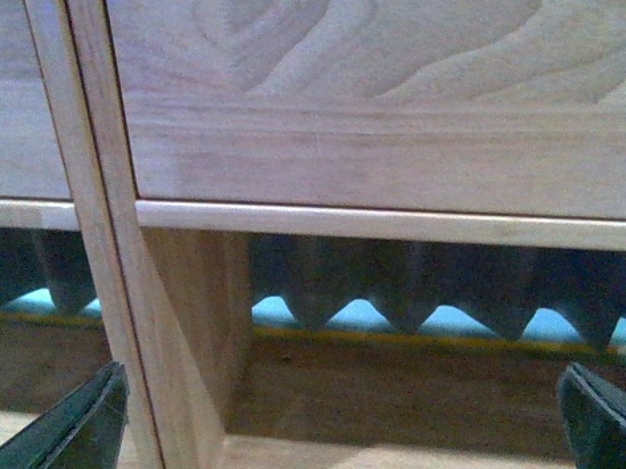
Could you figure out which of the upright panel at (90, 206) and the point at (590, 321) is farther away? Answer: the point at (590, 321)
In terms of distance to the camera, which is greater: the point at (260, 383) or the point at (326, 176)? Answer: the point at (260, 383)
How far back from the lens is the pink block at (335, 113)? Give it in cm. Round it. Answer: not in frame
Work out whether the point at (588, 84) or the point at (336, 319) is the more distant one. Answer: the point at (336, 319)
